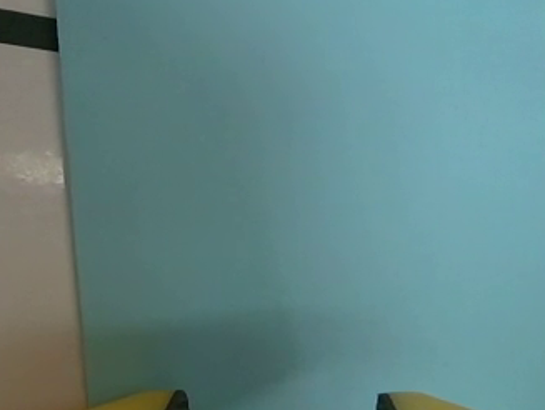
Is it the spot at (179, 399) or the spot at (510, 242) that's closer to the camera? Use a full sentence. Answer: Comparing the spot at (179, 399) with the spot at (510, 242), the nearer to the camera is the spot at (179, 399).
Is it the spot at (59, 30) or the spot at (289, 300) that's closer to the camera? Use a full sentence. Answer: Comparing the spot at (59, 30) with the spot at (289, 300), the nearer to the camera is the spot at (59, 30).
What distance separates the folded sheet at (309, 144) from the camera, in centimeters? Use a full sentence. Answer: From where the picture was taken, the folded sheet at (309, 144) is about 10.3 cm away.
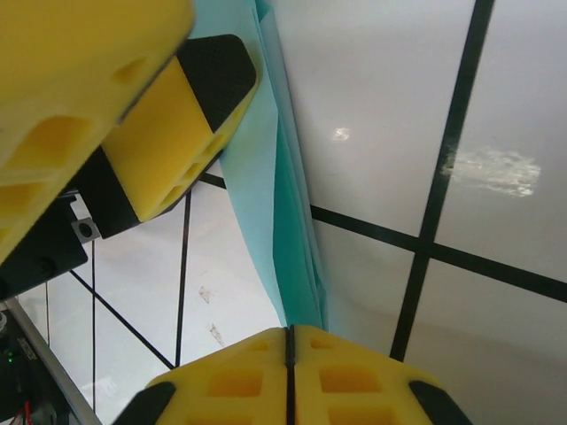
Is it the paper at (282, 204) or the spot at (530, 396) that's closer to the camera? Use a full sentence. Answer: Comparing the paper at (282, 204) with the spot at (530, 396), the nearer to the camera is the spot at (530, 396).
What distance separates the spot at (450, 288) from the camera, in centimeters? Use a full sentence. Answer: From where the picture was taken, the spot at (450, 288) is about 8.4 cm away.
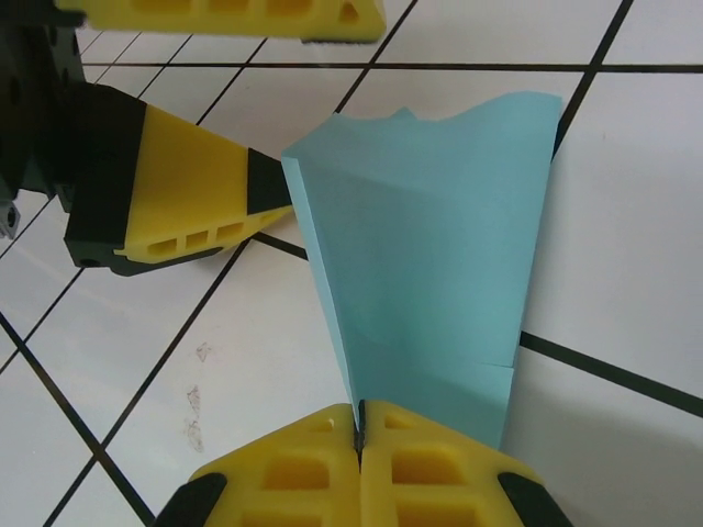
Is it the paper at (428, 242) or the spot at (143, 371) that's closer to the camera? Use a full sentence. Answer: Comparing the paper at (428, 242) with the spot at (143, 371), the nearer to the camera is the paper at (428, 242).
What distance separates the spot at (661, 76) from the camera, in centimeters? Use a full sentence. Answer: From where the picture was taken, the spot at (661, 76) is about 13.5 cm away.
